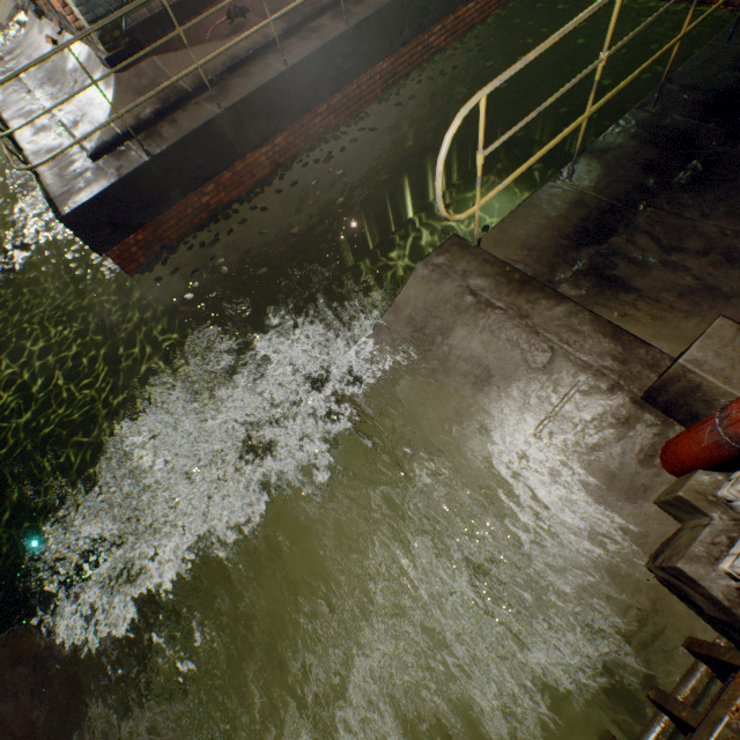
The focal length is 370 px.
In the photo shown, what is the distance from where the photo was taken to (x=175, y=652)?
233 cm

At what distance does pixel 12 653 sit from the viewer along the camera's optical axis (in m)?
2.38

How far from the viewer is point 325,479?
3.00 m

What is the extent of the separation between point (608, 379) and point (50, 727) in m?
3.89

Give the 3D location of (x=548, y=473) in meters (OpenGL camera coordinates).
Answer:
(1.10, -0.64, -2.29)

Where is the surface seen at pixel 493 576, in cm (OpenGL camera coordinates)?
(72, -121, -217)

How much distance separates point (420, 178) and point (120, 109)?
6.11 meters

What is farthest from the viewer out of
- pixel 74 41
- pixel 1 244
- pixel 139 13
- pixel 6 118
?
pixel 1 244

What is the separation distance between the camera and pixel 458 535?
2303mm

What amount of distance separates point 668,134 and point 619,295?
6.76 feet

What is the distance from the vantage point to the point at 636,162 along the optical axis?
3318 mm

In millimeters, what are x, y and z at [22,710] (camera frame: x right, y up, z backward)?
(-2080, -2038, -2215)

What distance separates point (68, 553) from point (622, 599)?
10980mm

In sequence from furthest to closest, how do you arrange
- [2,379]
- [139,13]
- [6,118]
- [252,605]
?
[2,379] → [6,118] → [139,13] → [252,605]

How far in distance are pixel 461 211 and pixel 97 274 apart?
40.0 feet

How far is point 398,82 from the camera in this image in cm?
709

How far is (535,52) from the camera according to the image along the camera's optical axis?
2123 mm

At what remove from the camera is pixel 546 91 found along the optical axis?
29.6ft

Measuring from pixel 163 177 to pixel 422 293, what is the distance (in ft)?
16.0

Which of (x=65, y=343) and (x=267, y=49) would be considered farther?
(x=65, y=343)

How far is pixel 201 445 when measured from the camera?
871 centimetres

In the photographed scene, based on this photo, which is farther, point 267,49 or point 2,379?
point 2,379
